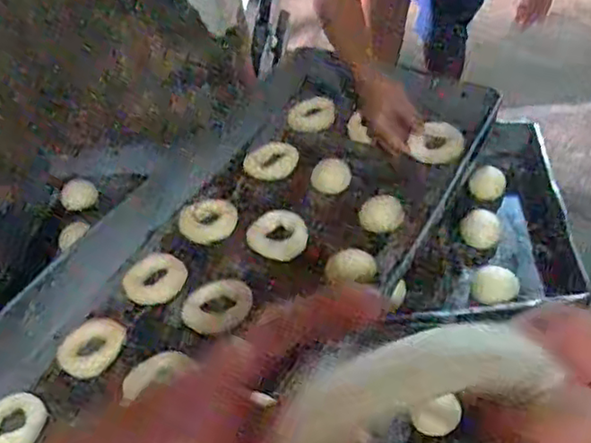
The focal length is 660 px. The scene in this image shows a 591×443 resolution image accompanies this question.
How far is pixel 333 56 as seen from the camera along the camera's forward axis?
1.04 m

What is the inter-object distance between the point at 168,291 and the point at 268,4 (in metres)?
1.19

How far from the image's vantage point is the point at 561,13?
1.81 m

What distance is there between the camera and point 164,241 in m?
0.91

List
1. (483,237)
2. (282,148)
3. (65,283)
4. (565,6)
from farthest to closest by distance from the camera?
(565,6) > (282,148) > (483,237) > (65,283)

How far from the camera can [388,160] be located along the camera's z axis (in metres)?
1.00

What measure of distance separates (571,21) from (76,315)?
5.161 ft

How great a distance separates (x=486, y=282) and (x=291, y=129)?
1.264ft

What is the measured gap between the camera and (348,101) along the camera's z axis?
1.03 meters

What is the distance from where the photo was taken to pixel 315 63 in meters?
1.04

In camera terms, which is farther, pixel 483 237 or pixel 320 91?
pixel 320 91

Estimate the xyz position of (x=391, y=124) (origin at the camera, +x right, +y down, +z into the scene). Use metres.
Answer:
(0.148, -0.150, 1.005)

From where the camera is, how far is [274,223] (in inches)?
35.39

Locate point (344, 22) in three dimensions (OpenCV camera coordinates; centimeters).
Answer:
(7.8, -31.5, 104.0)

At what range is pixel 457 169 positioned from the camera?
0.95 meters

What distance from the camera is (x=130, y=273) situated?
86.6 centimetres

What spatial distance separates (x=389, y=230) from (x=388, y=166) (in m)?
0.17

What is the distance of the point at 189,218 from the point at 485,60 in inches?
51.32

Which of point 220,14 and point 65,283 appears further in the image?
point 220,14

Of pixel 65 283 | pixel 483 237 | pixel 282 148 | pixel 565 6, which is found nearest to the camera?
pixel 65 283

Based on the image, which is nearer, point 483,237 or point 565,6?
point 483,237

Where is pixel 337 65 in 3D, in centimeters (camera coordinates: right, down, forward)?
(6.7, -24.6, 104.0)
